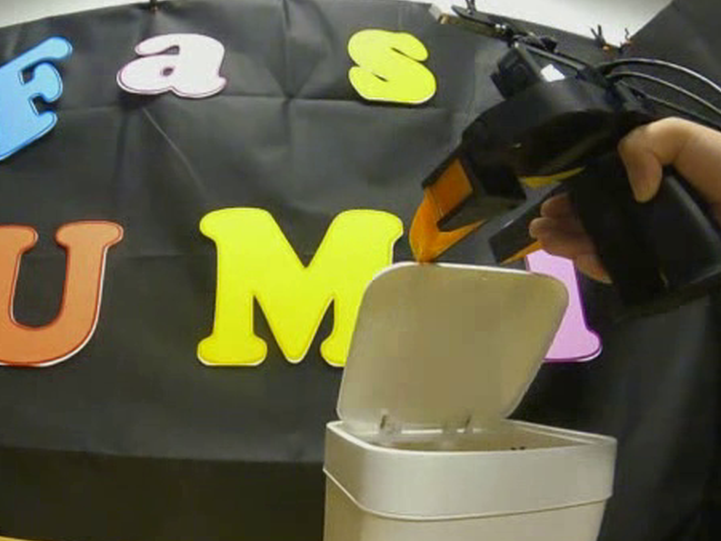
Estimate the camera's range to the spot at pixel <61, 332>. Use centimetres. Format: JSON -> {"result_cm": 75.0}
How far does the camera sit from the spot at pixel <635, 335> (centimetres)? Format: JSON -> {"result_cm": 90.3}
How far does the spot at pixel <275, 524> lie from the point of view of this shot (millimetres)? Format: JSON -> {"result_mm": 697}
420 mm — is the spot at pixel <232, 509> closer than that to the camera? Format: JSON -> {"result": false}
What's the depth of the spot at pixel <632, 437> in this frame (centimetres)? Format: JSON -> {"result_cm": 83.1}
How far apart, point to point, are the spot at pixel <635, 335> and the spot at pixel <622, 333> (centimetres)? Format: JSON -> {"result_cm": 2.9}
